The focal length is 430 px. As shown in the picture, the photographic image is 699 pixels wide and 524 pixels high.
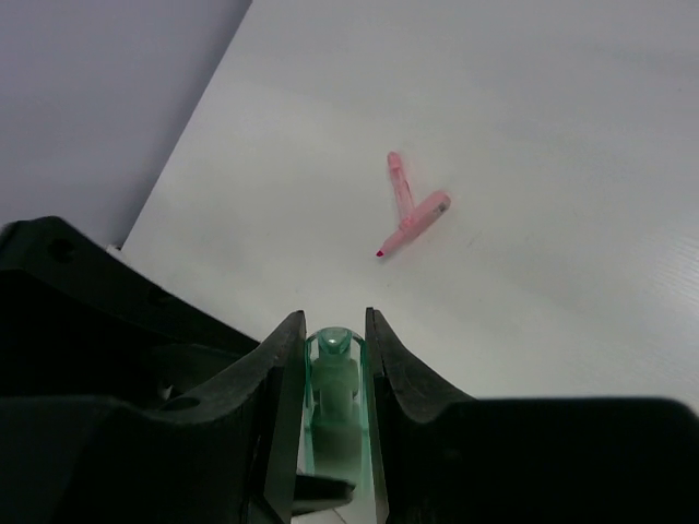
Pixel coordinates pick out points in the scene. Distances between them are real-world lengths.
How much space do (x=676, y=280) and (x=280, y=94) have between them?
444 mm

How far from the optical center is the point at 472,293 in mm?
346

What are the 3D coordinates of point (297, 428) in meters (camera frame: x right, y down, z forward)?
(-0.015, 0.045, 0.118)

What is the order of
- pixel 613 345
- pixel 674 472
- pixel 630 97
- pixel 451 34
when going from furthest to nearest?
pixel 451 34 → pixel 630 97 → pixel 613 345 → pixel 674 472

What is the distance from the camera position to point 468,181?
369mm

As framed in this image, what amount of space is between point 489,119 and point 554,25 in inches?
3.61

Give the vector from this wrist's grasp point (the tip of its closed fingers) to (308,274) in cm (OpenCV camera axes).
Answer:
(-3.9, -1.0, 29.1)

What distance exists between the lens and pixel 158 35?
1.864 ft

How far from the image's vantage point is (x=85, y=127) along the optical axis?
563 millimetres

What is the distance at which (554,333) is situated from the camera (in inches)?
12.12

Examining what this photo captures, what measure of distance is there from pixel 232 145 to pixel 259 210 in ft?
0.376

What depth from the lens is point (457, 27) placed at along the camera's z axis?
40.8cm

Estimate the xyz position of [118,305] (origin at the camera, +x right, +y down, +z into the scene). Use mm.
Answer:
(-75, 13, 139)

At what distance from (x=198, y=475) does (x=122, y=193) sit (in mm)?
680

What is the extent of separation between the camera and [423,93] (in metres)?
0.412

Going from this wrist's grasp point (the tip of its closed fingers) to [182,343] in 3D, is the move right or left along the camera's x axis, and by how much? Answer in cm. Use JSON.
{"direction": "left", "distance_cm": 5.2}

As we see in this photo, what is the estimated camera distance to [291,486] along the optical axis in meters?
0.106

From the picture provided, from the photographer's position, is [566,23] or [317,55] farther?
[317,55]

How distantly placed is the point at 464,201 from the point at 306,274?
0.567 feet

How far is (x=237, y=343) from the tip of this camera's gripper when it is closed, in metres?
0.039

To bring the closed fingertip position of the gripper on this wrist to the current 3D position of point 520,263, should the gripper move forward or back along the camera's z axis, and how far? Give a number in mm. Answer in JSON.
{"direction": "forward", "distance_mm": 182}

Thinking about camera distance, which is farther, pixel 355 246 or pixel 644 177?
pixel 355 246

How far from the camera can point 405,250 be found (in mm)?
386

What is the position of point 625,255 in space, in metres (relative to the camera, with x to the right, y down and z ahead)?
(0.188, -0.006, 0.295)

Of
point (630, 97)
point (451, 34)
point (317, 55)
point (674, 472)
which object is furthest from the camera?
point (317, 55)

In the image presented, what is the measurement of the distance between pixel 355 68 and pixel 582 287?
32.3cm

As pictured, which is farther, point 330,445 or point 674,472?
point 330,445
